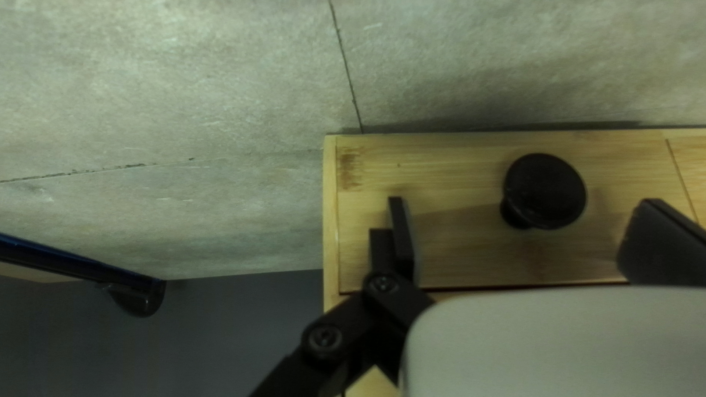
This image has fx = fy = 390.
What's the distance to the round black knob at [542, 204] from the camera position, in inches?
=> 6.3 in
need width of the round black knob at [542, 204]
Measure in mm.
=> 34 mm
